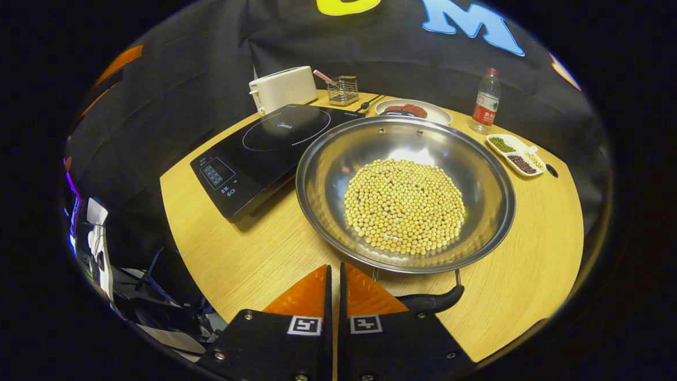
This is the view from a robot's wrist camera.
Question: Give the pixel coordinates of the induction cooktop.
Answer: [263, 153]

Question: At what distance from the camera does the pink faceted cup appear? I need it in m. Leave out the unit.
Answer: not in frame

